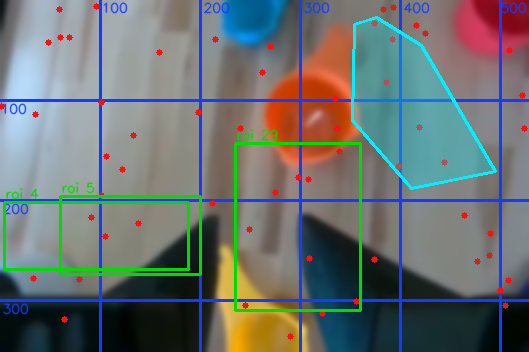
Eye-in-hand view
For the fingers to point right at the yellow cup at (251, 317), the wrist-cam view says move down.
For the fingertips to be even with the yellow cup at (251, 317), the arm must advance 0.147 m.
